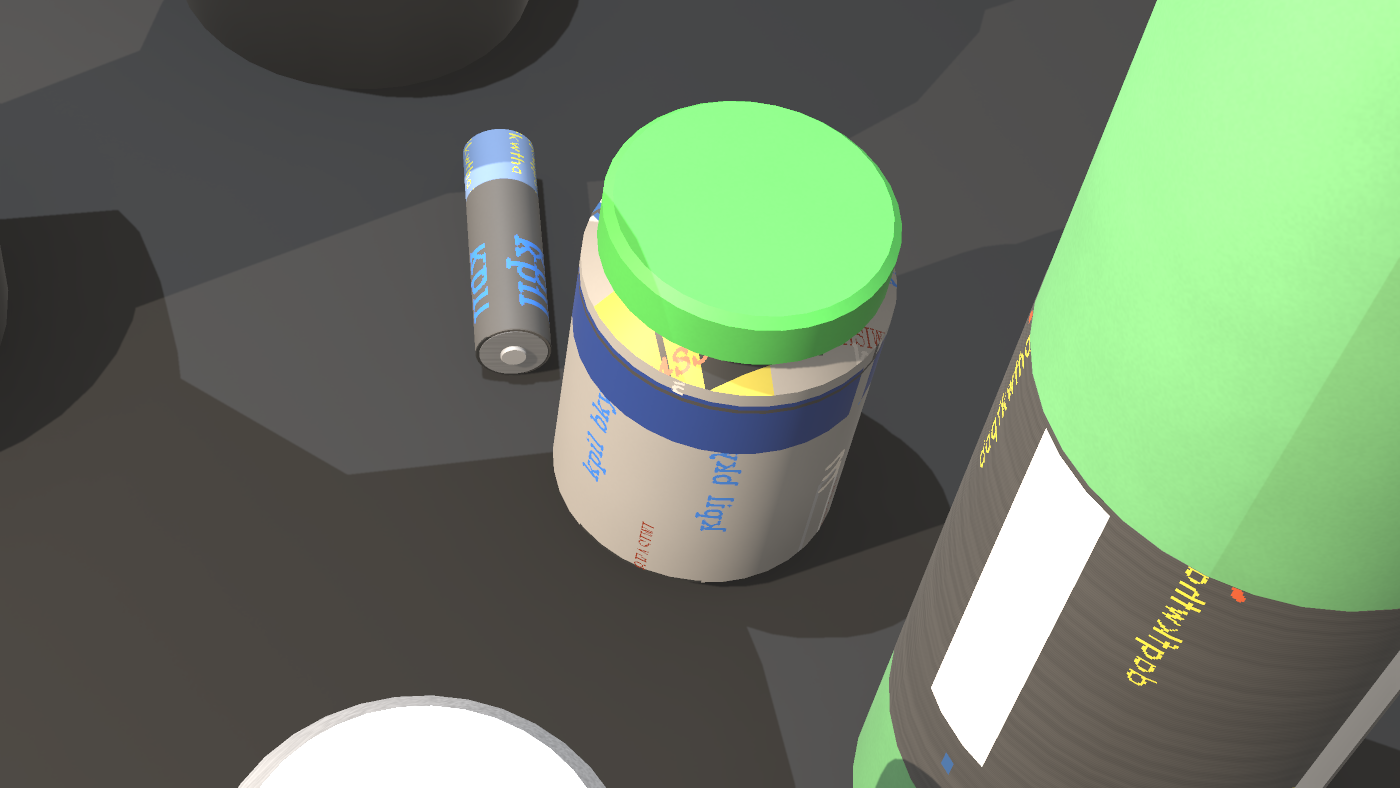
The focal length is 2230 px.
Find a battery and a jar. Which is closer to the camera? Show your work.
Battery: at (506, 253), depth ~ 54.1 cm
Jar: at (723, 338), depth ~ 44.0 cm
Depths: 44.0 < 54.1
Closer: jar
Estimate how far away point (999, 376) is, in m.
0.56
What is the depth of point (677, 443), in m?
0.47
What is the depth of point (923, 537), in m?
0.53
